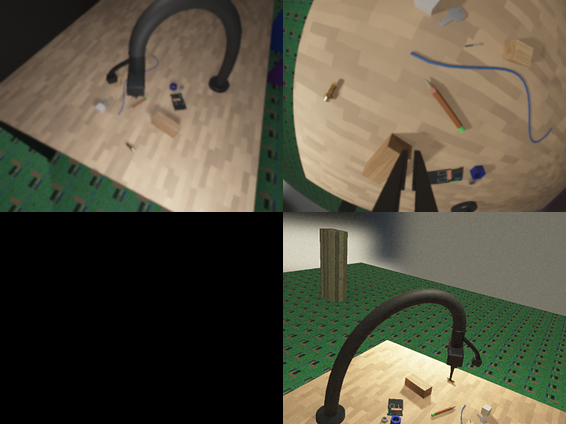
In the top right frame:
What's the lateral misalignment of the key seen at (x=453, y=15) relative to the jaws? Answer: That's 0.052 metres to the right.
How far must the end effector move forward until its tips are level with the key seen at (x=453, y=15)? Answer: 0.109 metres forward.
What's the move from fingertips to the bolt seen at (x=472, y=45), per gripper axis? Answer: 0.081 metres to the right, 0.087 metres up and 0.108 metres forward to reach the bolt seen at (x=472, y=45).
What's the remaining forward stroke to the block seen at (x=385, y=159)? Answer: It's 0.073 metres.
